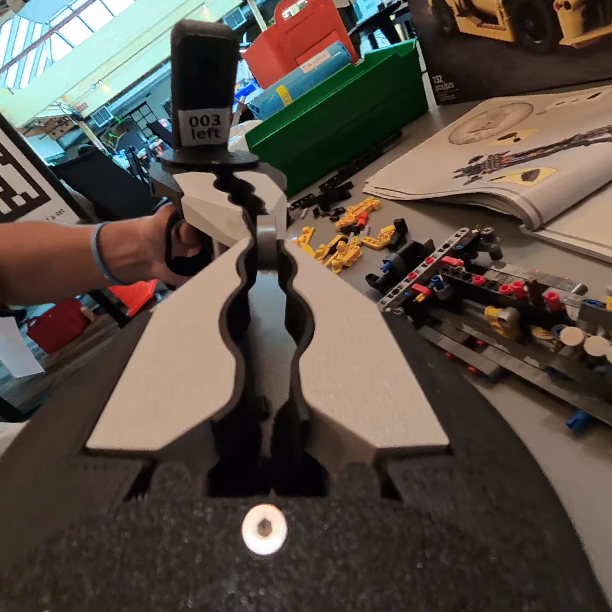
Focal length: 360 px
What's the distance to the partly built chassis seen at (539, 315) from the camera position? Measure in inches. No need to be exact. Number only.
7
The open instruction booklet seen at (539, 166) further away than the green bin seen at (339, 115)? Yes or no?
No.
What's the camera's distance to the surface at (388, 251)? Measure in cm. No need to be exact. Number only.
34
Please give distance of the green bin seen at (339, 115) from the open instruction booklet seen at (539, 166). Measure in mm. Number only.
341
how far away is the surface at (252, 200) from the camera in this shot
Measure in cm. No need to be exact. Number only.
20
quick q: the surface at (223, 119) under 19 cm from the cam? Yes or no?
No.
